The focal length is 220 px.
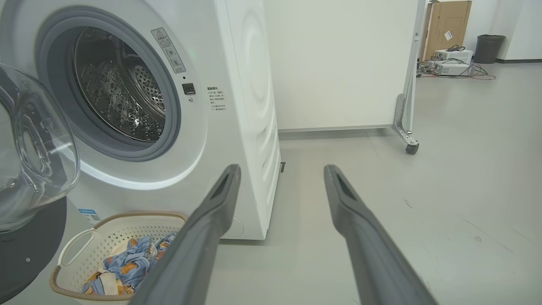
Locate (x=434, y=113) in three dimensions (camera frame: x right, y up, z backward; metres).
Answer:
(0.975, 0.233, -1.260)

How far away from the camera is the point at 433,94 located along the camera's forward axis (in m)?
1.541

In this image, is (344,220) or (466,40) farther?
(466,40)

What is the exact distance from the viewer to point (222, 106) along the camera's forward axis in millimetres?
401

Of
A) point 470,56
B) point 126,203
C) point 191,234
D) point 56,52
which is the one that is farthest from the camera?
point 470,56

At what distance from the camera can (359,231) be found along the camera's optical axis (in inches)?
2.93

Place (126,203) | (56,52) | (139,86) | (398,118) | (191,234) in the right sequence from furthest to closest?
(398,118) → (139,86) → (126,203) → (56,52) → (191,234)

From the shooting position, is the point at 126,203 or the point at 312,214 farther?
the point at 312,214

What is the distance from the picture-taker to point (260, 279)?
21.13 inches

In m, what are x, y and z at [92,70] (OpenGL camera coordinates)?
(-0.463, 0.212, -0.546)

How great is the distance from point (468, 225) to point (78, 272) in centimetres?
103.1

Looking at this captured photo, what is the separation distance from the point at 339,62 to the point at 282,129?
411mm

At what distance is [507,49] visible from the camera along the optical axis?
2.093m

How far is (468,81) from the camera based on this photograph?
1735 millimetres

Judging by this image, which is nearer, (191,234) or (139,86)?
(191,234)

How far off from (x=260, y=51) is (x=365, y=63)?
1.751 ft

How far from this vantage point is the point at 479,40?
2254 mm

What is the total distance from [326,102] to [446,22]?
249.3 cm

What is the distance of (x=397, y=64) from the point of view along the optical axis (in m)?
0.892

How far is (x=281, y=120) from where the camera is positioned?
1.092 metres

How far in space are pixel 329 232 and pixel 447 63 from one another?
92.37 inches

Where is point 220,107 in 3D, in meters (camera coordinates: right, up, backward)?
(-0.095, 0.084, -0.402)

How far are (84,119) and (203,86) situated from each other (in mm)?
363
